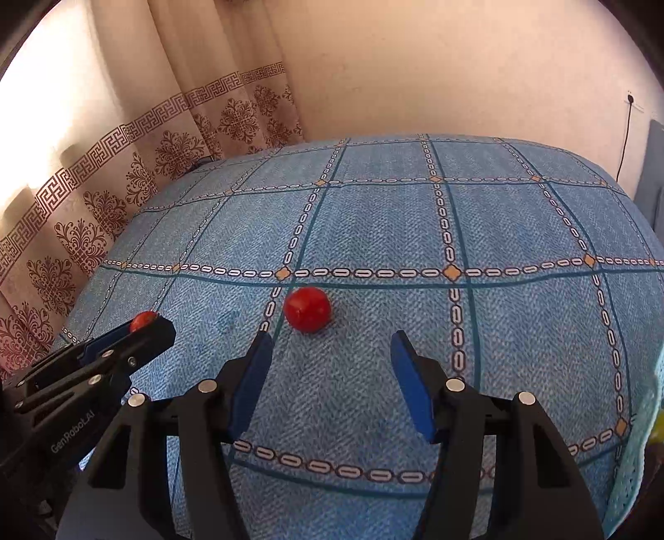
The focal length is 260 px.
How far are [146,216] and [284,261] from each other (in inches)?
12.61

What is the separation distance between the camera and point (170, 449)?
0.379ft

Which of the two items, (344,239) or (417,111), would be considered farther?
(417,111)

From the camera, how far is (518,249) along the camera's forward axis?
157 millimetres

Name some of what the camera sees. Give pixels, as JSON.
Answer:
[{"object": "patterned curtain", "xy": [104, 178]}]

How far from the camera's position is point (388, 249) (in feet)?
0.62

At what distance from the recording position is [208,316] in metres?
0.19

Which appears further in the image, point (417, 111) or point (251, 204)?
point (417, 111)

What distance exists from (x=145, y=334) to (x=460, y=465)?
0.14 m

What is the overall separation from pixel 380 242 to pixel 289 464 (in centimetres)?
16.5

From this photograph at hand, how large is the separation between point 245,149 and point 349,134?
47.0 centimetres

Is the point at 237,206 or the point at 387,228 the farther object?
the point at 237,206

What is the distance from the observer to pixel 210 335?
0.573 feet

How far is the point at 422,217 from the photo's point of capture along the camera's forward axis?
201 mm

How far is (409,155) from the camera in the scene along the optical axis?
289 millimetres

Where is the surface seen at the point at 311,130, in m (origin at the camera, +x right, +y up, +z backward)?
(-0.074, 0.590, -0.941)

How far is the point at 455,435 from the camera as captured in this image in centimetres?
5.2

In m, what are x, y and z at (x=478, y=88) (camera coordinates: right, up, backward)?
(0.531, 0.653, -0.611)
